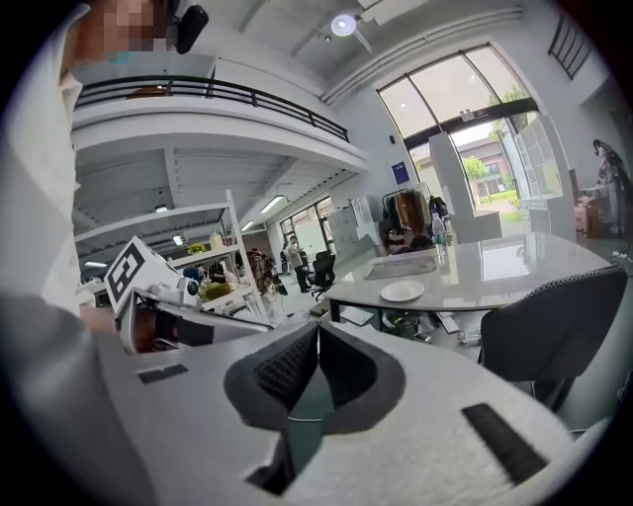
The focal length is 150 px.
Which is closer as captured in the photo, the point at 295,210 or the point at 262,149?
the point at 262,149

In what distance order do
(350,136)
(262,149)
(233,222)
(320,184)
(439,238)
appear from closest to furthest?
(439,238)
(233,222)
(262,149)
(350,136)
(320,184)

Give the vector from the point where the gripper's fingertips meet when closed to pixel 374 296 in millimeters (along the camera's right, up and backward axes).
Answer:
(224, -138, -438)

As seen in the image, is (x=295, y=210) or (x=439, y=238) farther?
(x=295, y=210)

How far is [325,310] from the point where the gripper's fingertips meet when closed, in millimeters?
2400

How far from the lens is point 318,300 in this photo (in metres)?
3.12

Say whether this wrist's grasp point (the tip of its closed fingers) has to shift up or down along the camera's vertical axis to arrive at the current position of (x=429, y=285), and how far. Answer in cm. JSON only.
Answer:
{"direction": "down", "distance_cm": 8.4}

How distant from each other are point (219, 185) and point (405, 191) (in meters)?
3.92

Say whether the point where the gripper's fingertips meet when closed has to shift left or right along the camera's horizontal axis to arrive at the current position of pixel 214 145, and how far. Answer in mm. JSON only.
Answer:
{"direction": "left", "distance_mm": 1219}

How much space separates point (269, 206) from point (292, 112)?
7.751 ft

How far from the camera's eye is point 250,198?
364.2 cm

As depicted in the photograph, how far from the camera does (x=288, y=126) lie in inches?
70.91

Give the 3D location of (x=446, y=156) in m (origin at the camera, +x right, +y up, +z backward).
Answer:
(1.642, 1.173, -1.379)

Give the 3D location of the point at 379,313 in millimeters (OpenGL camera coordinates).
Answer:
(528, -572, -1180)

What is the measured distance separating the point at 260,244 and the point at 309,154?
3.99 m

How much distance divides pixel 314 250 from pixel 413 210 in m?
3.62

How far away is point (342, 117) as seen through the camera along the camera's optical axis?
3.50 metres

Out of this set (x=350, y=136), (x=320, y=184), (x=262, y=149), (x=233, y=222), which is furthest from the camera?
(x=320, y=184)

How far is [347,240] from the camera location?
12.915 ft

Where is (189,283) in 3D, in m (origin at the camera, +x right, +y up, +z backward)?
(-0.158, -0.043, -0.147)

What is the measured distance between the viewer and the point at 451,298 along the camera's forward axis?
13.55 inches

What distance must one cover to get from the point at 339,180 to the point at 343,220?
124.1 centimetres

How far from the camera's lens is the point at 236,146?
1516 millimetres

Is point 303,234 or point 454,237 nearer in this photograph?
point 454,237

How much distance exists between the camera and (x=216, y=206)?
4.010 feet

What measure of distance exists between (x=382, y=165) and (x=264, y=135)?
2.85 m

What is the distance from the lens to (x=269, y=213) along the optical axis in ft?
16.91
